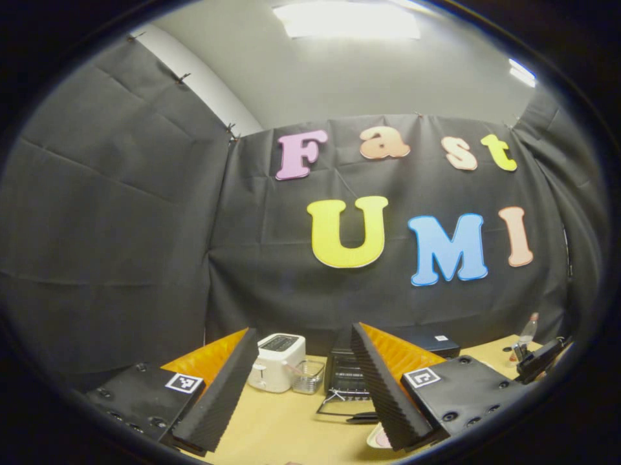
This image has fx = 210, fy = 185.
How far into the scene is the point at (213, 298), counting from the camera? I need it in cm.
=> 84.0 cm
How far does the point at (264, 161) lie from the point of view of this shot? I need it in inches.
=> 46.3 in
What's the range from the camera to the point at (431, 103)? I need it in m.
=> 1.807 m
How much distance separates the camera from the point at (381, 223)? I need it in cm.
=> 82.0 cm
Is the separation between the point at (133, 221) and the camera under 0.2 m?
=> No
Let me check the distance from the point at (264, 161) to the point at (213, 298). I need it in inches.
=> 36.4 in
